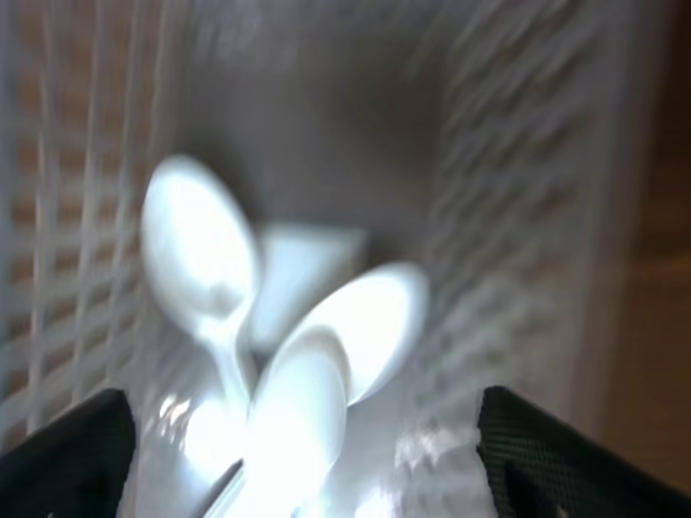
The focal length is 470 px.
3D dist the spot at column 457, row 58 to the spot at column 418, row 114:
24 mm
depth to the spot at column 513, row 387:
187 mm
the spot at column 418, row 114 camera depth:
177 mm
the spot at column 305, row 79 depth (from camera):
177 mm
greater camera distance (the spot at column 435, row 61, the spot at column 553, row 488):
the spot at column 435, row 61
